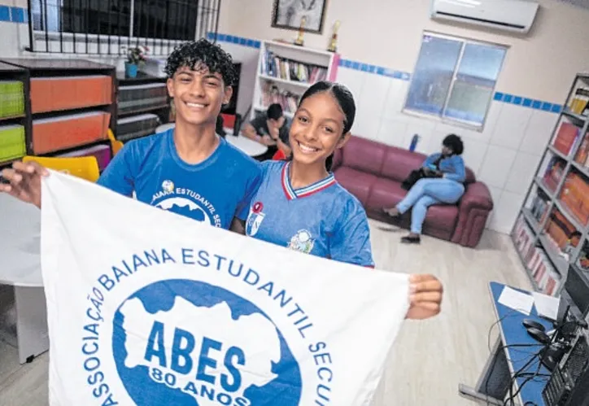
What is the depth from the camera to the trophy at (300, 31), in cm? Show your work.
Edges: (304, 16), (297, 45)
True size parallel to the image plane ≈ 38.9 cm
Size in the image = sqrt((304 - 297)^2 + (45 - 16)^2) = 30 px
Focal length ≈ 410 px
Depth = focal length * true size / size in the image = 410 * 38.9 / 30 = 531.6 cm
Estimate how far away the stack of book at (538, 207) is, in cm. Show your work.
Edges: (545, 194), (534, 218)
True size parallel to the image plane ≈ 30.0 cm
Size in the image = sqrt((545 - 534)^2 + (218 - 194)^2) = 26 px
Depth = focal length * true size / size in the image = 410 * 30.0 / 26 = 473.1 cm
